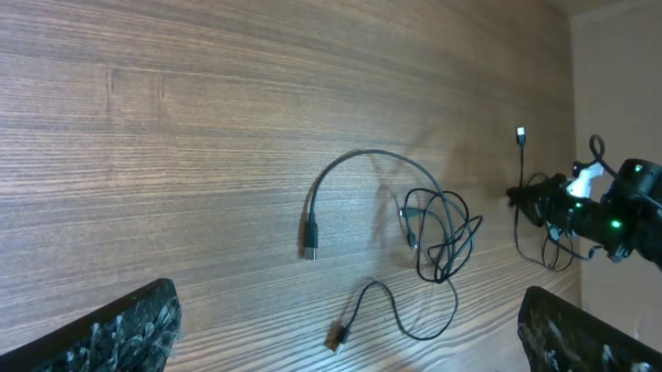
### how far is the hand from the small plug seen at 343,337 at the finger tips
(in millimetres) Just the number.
350

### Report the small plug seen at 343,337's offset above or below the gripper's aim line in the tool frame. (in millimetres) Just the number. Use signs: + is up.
-276

